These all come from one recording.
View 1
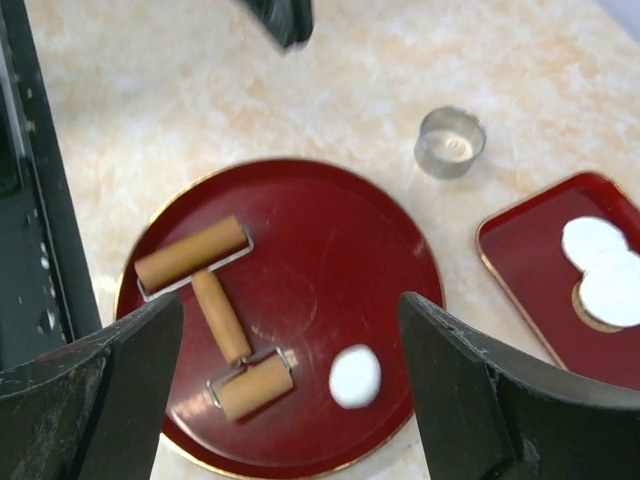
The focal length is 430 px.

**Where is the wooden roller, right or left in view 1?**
Left.

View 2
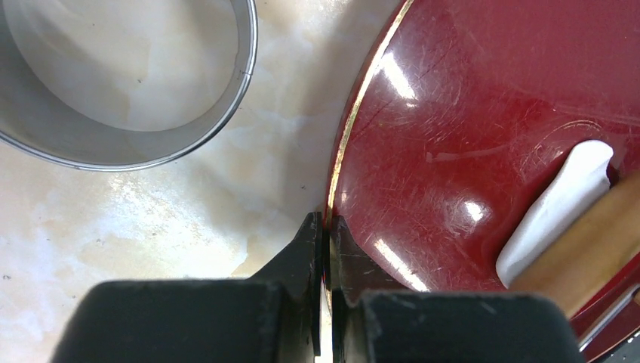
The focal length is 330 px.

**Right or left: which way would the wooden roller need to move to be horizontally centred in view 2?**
Left.

